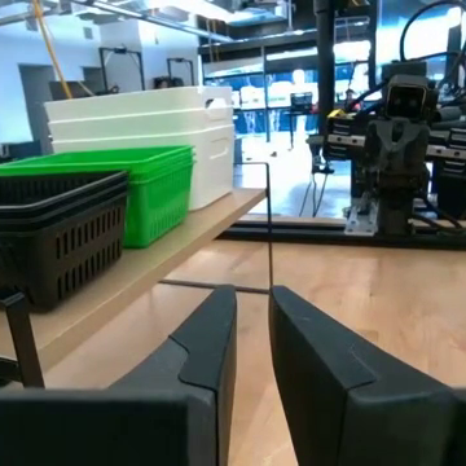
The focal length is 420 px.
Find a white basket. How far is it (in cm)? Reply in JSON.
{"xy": [175, 99], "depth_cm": 40.6}
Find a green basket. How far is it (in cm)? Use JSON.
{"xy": [157, 167], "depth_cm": 33.1}
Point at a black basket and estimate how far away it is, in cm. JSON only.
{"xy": [39, 260], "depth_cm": 22.2}
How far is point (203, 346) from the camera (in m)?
0.072
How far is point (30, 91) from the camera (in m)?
5.277
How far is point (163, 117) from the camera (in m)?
0.411
